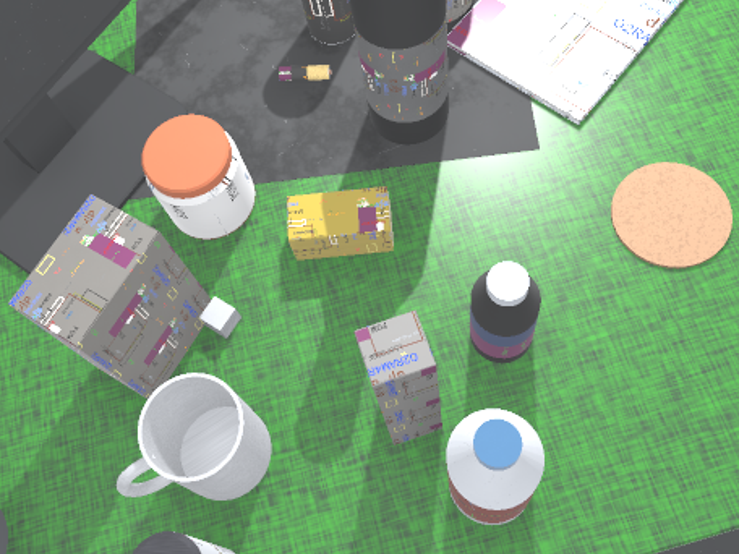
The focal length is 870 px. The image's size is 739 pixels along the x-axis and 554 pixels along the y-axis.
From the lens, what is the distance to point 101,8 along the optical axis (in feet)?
2.535

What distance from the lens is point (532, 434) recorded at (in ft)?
1.949

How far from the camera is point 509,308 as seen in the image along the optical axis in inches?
25.25

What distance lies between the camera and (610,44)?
2.717 ft

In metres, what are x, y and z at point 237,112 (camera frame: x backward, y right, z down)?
(-0.852, -0.130, -0.162)

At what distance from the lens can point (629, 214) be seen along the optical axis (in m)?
0.769

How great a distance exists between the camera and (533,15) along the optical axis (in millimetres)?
849

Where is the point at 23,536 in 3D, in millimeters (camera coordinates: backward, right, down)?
(-721, -285, 214)

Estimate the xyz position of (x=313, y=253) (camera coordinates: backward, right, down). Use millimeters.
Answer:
(-775, -50, -21)

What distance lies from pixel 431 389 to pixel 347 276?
208mm

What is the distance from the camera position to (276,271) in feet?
2.579

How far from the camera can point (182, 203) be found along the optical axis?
73.1 centimetres

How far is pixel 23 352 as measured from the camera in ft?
2.562
